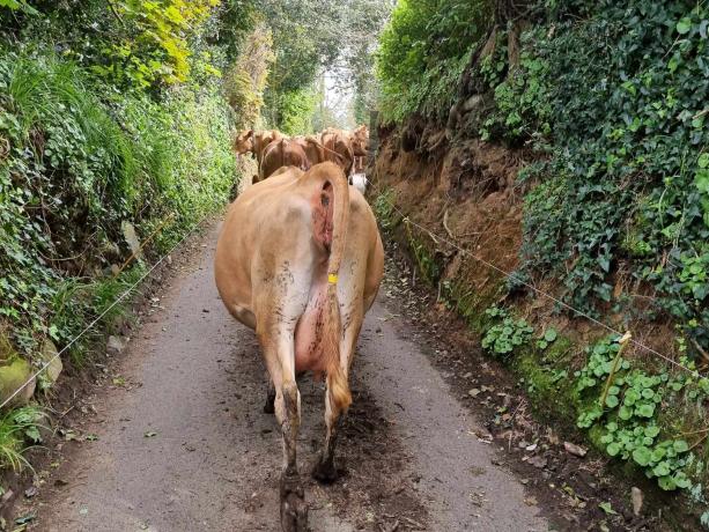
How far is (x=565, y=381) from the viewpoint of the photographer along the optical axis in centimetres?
383

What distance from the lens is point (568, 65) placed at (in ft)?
16.1

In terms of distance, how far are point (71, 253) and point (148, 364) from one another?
3.89 feet

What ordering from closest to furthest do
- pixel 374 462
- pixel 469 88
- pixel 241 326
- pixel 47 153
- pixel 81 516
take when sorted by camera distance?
1. pixel 81 516
2. pixel 374 462
3. pixel 47 153
4. pixel 241 326
5. pixel 469 88

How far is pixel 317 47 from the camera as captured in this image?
80.6 ft

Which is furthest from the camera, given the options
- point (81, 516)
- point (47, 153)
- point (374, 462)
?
point (47, 153)

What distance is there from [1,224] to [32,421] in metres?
1.39

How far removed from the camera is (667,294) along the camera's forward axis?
335 cm

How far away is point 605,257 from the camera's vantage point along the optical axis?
3822 millimetres

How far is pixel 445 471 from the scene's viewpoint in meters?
3.57

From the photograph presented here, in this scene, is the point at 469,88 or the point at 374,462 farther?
the point at 469,88

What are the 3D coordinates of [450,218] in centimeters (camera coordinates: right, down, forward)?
(119, -60, 686)

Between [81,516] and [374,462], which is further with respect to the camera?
[374,462]

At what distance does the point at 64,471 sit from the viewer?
10.9 ft

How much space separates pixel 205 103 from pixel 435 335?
35.4 ft

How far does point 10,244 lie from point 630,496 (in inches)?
167

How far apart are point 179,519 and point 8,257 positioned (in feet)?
7.12

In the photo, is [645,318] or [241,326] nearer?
[645,318]

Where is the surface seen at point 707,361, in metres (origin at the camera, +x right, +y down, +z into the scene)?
(1.92, 0.52, 3.00)

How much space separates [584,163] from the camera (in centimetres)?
435

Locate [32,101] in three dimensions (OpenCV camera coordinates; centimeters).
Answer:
(-274, -140, 470)

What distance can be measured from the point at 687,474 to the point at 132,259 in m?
5.53

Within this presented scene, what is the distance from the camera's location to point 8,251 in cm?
376
